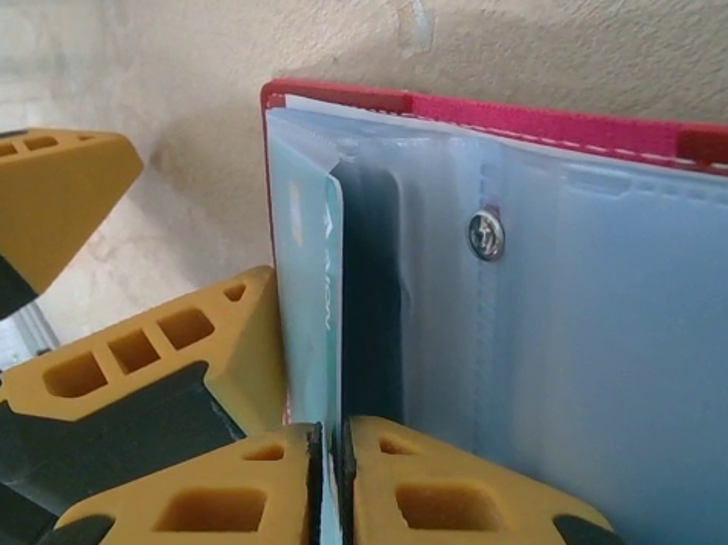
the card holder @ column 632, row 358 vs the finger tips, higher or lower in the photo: Higher
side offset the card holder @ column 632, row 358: Right by 4 centimeters
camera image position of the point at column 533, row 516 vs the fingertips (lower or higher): Lower
